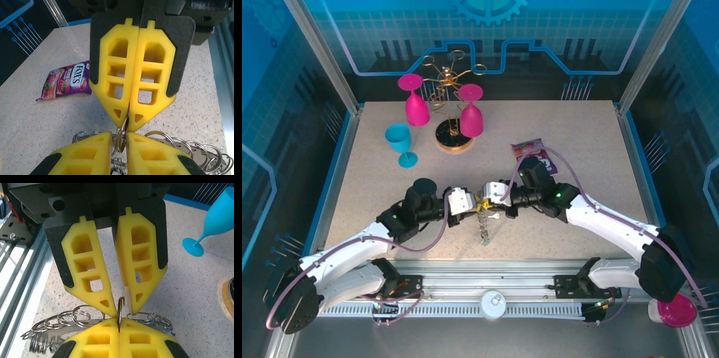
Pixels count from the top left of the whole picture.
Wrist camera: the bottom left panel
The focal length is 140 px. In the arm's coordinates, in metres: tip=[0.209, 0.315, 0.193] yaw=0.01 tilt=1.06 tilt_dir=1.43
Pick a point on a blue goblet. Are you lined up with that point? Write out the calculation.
Blue goblet: pixel (215, 216)
Where the gripper would land if lowered straight down: (91, 349)
Error right in the image ≈ 0.247 m
Error up in the image ≈ 0.270 m
Image right, in the arm's axes = (cos(yaw), sin(yaw)) = (cos(0.01), sin(0.01)) = (1.000, 0.010)
Image up, in the arm's axes = (-sin(yaw), cos(yaw)) = (-0.010, 1.000)
Move = error right × image right + error up × image up = 0.247 × (1.000, 0.010) + 0.270 × (-0.010, 1.000) = (0.244, 0.272) m
Goal = tip + move = (0.209, 0.315) + (0.244, 0.272) = (0.453, 0.587) m
Distance to move = √(0.244² + 0.272²) = 0.365 m
Lined up (within 0.02 m)? 0.365 ≥ 0.02, so no
